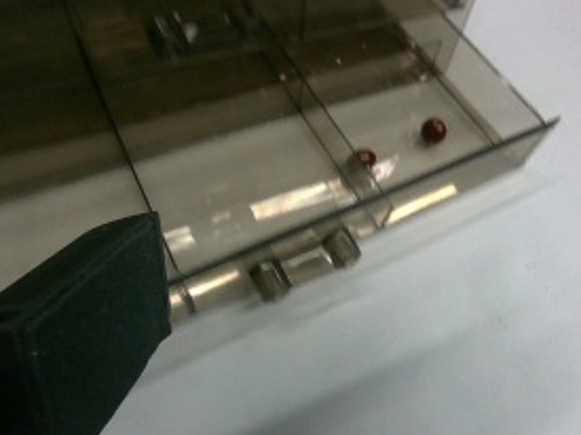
Estimate depth: the spot at pixel (250, 269). Report lengths in centimetres. Format: JSON
=> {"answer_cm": 14}
Between the spot at pixel (100, 294) and the spot at pixel (499, 17), which is at greater depth? Format: JSON
=> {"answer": "spot at pixel (499, 17)"}
What distance is the spot at pixel (30, 98) from the camera at, in centimetres? Format: JSON
=> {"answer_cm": 15}
Depth to the spot at pixel (493, 317), please. Report lengths in centimetres. Format: JSON
=> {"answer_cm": 16}
What distance is the spot at pixel (239, 129) from the camera at, in centimetres? Format: JSON
=> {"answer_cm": 19}
Guess how far the spot at pixel (408, 364) is from the lens. Report lengths in centimetres. Format: JSON
=> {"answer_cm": 15}
